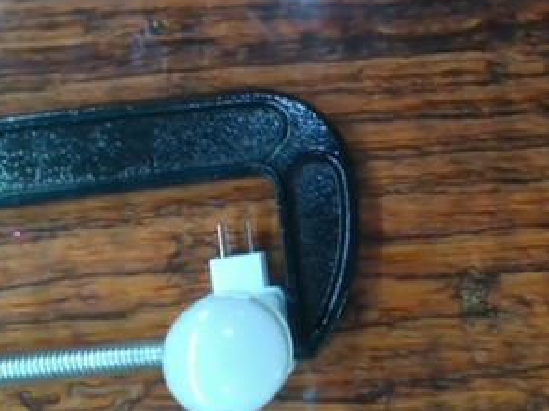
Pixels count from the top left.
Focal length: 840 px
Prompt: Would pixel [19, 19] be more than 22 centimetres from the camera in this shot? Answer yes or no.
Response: Yes.

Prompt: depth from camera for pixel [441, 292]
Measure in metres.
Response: 0.430 metres.

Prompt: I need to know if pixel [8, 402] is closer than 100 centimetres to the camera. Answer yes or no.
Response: Yes.

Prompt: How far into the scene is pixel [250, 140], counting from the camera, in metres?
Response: 0.427 metres.

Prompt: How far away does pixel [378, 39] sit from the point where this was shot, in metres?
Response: 0.439 metres.

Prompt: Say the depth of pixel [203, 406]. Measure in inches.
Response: 12.7 inches.

